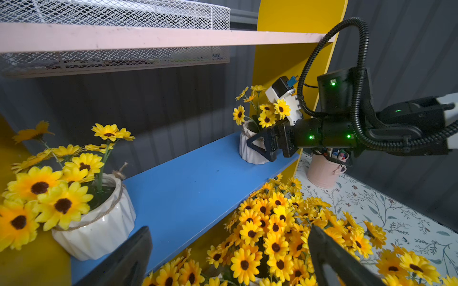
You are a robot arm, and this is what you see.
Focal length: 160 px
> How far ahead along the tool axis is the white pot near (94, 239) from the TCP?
7.3 centimeters ahead.
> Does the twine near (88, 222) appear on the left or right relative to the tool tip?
From what I can see, left.
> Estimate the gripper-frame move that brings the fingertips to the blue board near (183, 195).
It's 9.2 centimeters to the left, 14.8 centimeters down and 18.4 centimeters forward in the gripper's frame.
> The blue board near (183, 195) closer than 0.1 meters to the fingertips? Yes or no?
no
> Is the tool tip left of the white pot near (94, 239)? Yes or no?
no
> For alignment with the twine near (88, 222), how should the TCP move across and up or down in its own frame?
In the gripper's own frame, pointing the fingers straight at the twine near (88, 222) calls for a shift of 17.9 centimeters to the left and 8.9 centimeters down.
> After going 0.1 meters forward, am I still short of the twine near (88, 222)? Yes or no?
no
